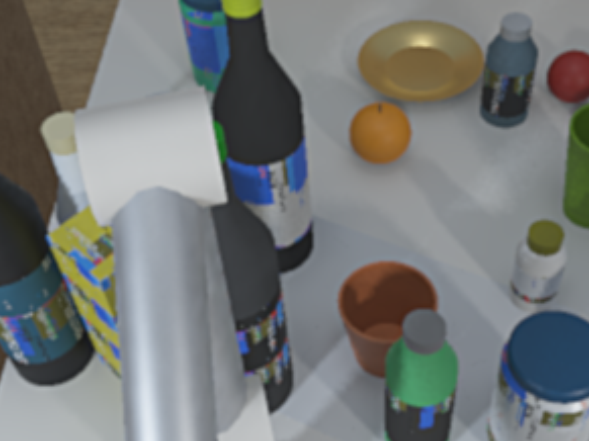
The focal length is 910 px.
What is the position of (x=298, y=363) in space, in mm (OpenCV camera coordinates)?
(3, 127, 804)

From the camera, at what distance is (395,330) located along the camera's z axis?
814mm

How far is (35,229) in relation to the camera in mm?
686

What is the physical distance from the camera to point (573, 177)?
83.9 cm

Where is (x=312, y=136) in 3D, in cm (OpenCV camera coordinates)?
(2.0, -9.1, 99.0)

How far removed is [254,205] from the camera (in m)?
0.80

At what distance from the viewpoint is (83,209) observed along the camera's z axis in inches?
27.36

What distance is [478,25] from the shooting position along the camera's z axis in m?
1.09

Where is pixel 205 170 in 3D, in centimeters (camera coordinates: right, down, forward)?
(-4.4, -2.4, 44.8)

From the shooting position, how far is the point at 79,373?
81.2cm

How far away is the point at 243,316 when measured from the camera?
2.151 feet

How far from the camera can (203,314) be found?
45.6cm
